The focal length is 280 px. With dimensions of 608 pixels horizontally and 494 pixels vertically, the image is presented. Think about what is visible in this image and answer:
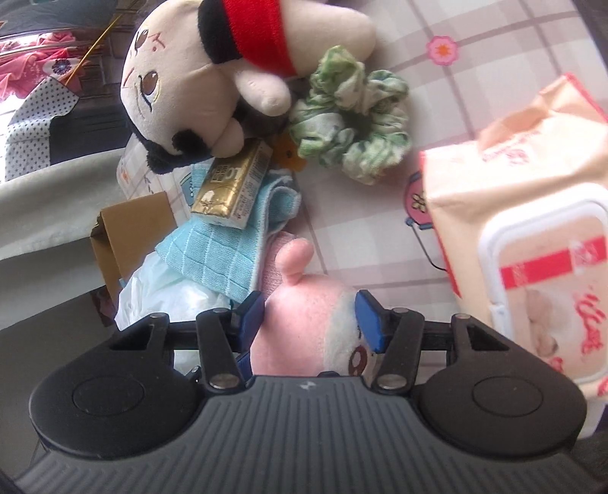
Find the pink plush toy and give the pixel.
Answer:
[304, 326]

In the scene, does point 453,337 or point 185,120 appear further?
point 185,120

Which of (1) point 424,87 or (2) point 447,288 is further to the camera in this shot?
(2) point 447,288

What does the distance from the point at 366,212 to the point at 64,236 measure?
1083 millimetres

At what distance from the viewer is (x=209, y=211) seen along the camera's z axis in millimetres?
213

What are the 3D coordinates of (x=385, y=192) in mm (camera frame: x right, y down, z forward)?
(54, -29, 194)

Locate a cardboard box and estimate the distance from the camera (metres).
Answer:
(125, 227), 0.366 metres

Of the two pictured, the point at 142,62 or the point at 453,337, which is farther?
the point at 142,62

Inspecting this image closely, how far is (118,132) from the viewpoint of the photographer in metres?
1.05

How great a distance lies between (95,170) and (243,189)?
999mm

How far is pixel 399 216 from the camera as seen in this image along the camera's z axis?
193 mm

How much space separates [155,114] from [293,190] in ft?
0.39

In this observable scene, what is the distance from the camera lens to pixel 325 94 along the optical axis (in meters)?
0.16

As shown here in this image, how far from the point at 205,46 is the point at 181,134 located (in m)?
0.07

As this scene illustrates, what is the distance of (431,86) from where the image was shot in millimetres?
146

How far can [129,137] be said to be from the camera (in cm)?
109.4

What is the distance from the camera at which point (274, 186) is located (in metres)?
0.22

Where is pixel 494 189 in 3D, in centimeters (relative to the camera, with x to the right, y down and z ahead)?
(8.4, -2.0, 10.9)

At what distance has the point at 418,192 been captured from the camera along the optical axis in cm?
17.8
